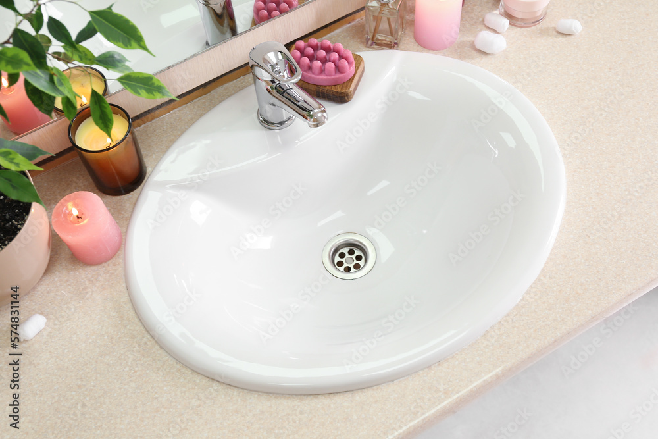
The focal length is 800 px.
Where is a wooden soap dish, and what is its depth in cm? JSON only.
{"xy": [339, 88], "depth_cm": 100.6}
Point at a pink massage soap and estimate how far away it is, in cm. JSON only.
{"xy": [323, 62], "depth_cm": 99.3}
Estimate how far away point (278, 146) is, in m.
0.999
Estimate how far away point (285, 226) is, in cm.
104.3
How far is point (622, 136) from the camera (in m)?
0.993
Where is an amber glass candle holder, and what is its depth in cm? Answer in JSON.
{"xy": [109, 153], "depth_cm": 91.0}
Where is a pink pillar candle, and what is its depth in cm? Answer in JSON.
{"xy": [87, 228], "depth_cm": 88.2}
